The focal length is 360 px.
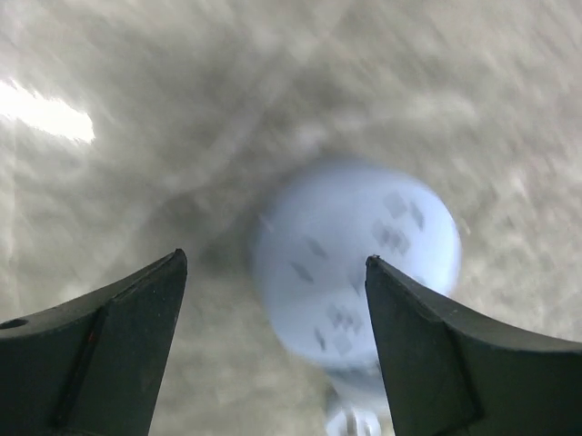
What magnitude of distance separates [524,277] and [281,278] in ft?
0.66

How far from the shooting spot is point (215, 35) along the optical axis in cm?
13.1

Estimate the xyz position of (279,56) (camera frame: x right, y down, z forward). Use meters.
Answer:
(-0.004, -0.065, 0.141)

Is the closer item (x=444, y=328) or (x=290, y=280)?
(x=444, y=328)

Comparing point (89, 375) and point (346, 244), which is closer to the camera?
point (89, 375)

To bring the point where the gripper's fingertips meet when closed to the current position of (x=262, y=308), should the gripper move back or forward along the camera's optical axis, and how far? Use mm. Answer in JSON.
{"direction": "forward", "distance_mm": 50}

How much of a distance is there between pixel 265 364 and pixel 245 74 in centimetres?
16.8

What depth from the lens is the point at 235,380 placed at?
22.0cm

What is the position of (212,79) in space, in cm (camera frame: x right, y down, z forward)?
(-3.0, -5.5, 13.8)

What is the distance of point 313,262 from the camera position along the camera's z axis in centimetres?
15.5

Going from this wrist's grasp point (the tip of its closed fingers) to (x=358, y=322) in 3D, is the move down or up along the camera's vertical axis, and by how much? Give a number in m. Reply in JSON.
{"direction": "down", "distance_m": 0.031}

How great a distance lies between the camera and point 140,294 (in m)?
0.10

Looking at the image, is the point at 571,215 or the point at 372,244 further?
the point at 571,215

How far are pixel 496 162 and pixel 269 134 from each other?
0.435ft

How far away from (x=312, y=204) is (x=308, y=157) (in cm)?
2.4

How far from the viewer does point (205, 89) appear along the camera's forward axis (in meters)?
0.14

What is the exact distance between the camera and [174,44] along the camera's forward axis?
12.9 cm

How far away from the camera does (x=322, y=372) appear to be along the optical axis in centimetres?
24.1

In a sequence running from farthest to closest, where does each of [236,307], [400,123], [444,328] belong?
[236,307], [400,123], [444,328]

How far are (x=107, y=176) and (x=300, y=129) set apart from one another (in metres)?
0.08

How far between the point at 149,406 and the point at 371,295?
87 millimetres

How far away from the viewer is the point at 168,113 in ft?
0.46

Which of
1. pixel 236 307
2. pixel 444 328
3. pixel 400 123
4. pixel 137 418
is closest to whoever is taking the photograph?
pixel 444 328

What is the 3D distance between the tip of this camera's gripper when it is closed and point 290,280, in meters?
0.01

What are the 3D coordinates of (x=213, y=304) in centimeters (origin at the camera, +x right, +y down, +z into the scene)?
(-4.0, 4.5, 18.8)

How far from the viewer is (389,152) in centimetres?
17.5

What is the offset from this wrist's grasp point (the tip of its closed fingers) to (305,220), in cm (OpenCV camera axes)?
(1.3, -1.8, 0.6)
